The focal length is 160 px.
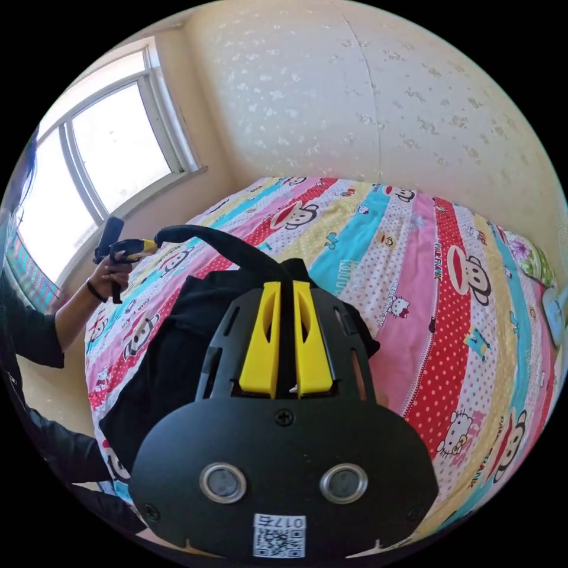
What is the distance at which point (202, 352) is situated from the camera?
295 mm

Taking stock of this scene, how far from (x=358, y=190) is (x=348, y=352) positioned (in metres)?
0.820

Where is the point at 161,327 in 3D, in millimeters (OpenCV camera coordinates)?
(-316, 101, 352)

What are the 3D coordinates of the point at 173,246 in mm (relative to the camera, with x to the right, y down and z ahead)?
(-562, -215, 715)

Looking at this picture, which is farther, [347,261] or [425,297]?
[347,261]

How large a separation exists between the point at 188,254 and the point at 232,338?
2.202 ft

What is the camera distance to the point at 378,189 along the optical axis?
626 millimetres

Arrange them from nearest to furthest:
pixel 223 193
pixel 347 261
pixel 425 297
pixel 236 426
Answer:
pixel 236 426
pixel 425 297
pixel 347 261
pixel 223 193

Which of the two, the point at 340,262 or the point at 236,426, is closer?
the point at 236,426

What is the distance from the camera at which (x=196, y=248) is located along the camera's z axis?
62.3 cm

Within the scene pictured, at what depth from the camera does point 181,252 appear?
0.641 meters

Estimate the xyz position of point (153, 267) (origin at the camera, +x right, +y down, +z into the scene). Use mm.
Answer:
(-615, -99, 635)

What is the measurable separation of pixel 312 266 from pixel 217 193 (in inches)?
52.54

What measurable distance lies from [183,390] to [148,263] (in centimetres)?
73.5

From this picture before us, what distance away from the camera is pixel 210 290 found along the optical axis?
37.3 centimetres

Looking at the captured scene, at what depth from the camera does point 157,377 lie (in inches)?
10.67

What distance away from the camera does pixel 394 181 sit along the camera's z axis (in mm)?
616

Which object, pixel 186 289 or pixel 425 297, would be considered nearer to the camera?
pixel 425 297

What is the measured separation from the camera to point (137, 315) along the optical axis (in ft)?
1.448

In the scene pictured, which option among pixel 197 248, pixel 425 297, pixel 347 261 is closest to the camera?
pixel 425 297

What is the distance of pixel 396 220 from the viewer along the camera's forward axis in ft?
1.534

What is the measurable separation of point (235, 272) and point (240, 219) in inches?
15.91

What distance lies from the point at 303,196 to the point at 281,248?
404 mm
